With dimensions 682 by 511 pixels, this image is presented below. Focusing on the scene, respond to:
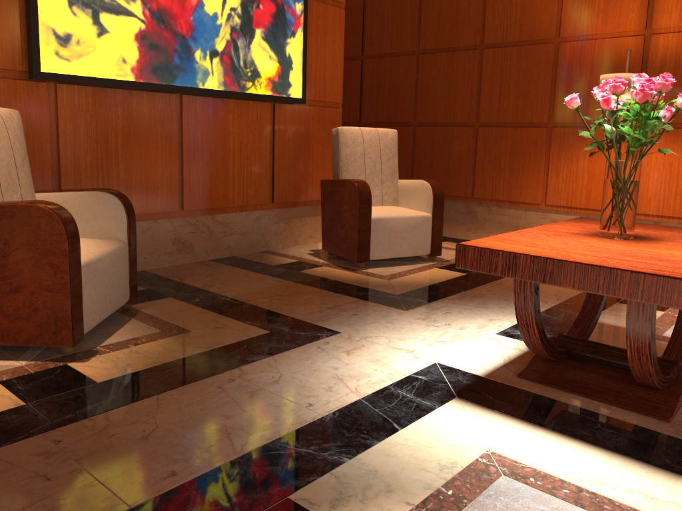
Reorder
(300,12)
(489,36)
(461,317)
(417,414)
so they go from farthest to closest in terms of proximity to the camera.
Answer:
1. (489,36)
2. (300,12)
3. (461,317)
4. (417,414)

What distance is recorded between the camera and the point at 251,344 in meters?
2.49

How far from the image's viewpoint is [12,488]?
1.44 metres

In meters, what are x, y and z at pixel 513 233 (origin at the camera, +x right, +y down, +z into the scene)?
(0.65, 0.01, 2.22)

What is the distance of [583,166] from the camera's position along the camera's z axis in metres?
5.59

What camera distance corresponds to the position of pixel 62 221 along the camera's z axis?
220cm

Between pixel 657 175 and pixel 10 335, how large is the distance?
16.6ft

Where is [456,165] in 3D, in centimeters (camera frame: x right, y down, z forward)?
(127, -73, 649)

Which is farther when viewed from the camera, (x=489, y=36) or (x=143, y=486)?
(x=489, y=36)

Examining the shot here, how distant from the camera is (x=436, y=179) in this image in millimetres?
6676

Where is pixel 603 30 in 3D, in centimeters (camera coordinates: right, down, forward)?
(239, -183, 536)

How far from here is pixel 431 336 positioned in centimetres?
266

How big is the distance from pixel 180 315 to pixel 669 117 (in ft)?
7.36

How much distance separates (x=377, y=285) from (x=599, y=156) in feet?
10.1

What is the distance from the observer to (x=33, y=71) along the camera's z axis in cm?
305

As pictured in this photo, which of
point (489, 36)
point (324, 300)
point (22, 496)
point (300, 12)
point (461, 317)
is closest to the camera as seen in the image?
point (22, 496)

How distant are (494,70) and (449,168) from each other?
113cm

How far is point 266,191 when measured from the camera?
4434mm

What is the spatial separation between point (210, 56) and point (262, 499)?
3083 millimetres

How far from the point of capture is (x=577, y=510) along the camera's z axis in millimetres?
1418

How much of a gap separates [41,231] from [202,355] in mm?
764

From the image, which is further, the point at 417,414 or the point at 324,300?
the point at 324,300

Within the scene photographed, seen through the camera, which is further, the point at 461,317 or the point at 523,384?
the point at 461,317
